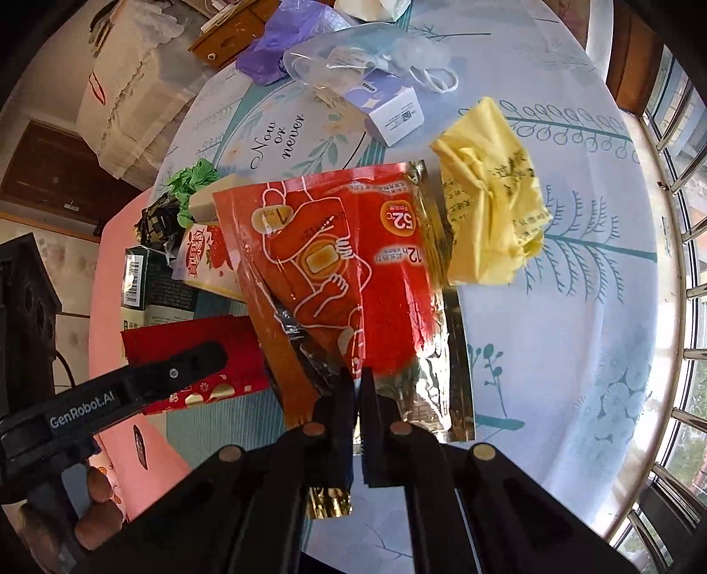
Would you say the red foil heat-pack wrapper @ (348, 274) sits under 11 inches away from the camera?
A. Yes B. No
A. Yes
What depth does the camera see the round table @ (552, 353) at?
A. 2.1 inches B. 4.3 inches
B. 4.3 inches
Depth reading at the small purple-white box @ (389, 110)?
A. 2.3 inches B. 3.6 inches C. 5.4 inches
C. 5.4 inches
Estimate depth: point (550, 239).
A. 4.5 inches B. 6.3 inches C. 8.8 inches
A. 4.5 inches
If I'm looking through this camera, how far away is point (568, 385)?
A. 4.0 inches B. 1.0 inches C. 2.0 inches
A. 4.0 inches
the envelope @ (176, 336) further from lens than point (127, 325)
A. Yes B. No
B. No
